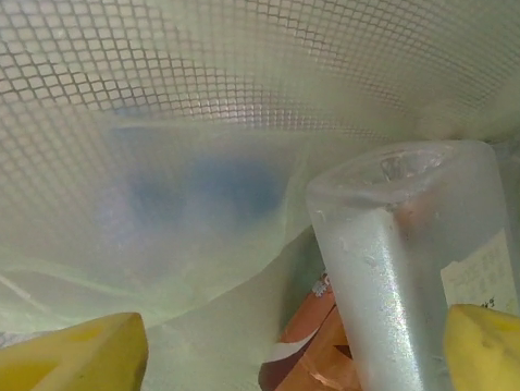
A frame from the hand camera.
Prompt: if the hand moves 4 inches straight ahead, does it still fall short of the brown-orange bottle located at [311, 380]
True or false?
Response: false

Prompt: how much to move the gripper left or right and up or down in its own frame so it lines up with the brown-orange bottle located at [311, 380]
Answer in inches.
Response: 0.4 inches to the right, then 4.2 inches down

